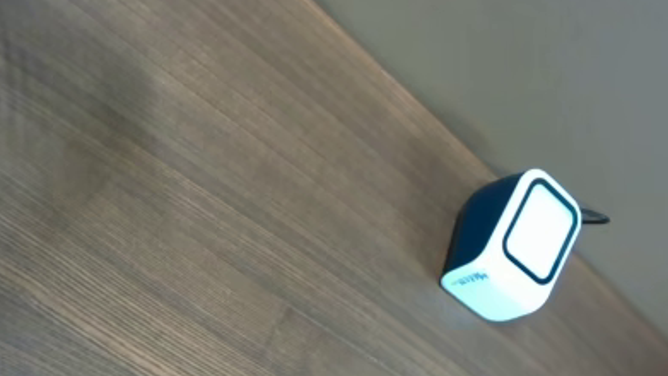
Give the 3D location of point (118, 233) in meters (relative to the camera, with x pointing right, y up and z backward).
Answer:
(-0.145, -0.030, -0.358)

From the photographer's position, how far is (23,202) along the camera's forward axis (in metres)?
0.327

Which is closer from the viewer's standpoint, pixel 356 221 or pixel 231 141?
pixel 231 141

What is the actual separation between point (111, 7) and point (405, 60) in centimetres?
29.1

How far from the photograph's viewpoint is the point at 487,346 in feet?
1.800

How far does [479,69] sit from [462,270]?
19.7 cm

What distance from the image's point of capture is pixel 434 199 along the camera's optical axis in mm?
569

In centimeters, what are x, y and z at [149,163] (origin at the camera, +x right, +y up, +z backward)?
(-13.3, 1.8, -38.9)

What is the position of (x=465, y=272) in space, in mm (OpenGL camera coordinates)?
(117, -77, -511)

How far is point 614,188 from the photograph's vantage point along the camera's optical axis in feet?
2.013

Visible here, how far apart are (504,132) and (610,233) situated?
18.2 cm

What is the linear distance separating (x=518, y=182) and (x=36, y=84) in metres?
0.402

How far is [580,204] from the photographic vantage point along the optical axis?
64.4 cm

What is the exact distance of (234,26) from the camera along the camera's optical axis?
48.1 cm

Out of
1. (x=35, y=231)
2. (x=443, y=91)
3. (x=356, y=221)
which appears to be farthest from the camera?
(x=443, y=91)

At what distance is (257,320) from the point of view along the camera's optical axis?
15.82 inches

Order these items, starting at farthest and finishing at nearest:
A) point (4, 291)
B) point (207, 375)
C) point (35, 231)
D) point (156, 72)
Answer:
1. point (156, 72)
2. point (207, 375)
3. point (35, 231)
4. point (4, 291)

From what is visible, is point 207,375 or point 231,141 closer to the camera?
point 207,375

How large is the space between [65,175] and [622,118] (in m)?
0.488

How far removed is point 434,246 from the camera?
1.790ft

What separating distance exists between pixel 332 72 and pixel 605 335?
1.489 feet

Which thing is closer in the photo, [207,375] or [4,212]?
[4,212]

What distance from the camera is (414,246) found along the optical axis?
1.735 ft
